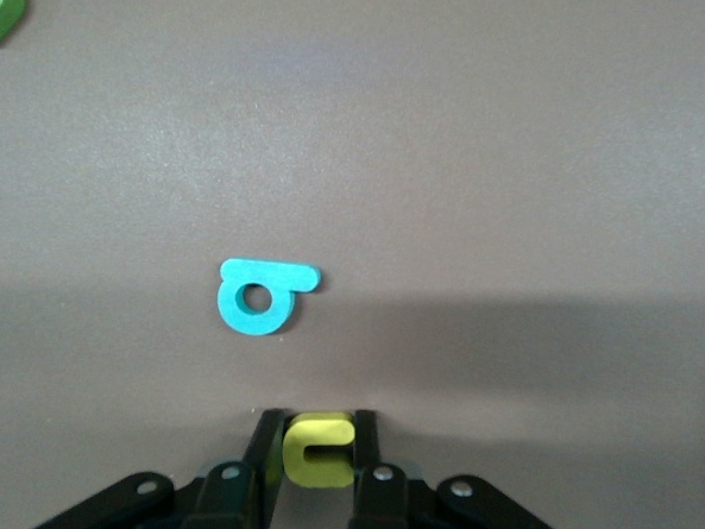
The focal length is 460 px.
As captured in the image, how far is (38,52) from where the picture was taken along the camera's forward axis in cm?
15.8

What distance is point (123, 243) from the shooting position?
0.159 metres

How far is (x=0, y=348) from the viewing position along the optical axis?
16.3 cm

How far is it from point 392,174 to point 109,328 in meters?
0.112

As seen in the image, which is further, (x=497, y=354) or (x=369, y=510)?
(x=497, y=354)

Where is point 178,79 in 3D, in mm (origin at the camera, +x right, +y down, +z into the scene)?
(-59, -63, 156)

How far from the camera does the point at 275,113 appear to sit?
15.5cm

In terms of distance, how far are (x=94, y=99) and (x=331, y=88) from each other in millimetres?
82

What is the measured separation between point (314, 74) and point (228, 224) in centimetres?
5.8

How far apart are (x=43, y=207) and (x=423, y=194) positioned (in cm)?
13.2

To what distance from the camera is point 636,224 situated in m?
0.151

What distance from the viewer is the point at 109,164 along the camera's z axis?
0.519 feet

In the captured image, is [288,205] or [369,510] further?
[288,205]

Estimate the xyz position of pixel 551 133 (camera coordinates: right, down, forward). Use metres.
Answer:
(0.065, -0.043, 0.151)

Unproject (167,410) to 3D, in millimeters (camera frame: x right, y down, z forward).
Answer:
(-65, 52, 161)

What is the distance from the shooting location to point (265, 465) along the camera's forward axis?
0.411ft

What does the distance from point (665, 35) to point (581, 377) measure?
11.4 cm

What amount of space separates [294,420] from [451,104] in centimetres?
11.8

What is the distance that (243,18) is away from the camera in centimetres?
15.4

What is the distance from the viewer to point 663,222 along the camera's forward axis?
0.150 meters
